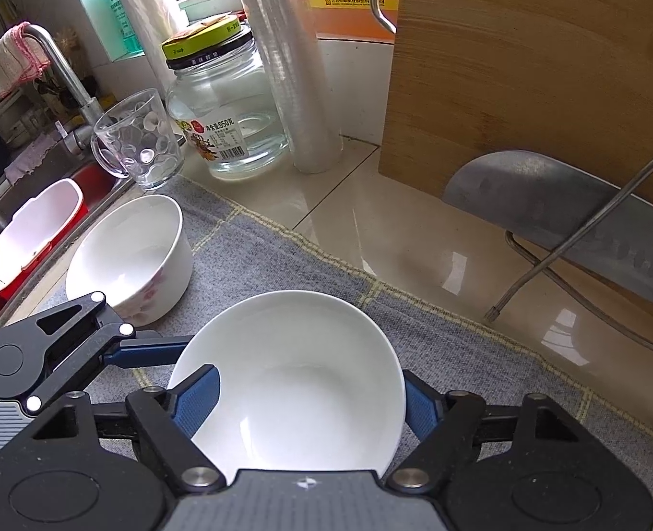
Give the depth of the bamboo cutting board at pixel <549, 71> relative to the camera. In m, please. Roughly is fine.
0.12m
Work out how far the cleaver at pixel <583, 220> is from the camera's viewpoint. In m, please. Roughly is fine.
0.13m
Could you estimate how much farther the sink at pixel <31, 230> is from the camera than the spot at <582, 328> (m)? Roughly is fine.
0.26m
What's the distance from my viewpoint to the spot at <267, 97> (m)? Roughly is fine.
0.29m
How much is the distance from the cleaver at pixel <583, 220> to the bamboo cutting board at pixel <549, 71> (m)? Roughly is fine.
0.07m
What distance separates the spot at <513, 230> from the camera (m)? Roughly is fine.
0.17m
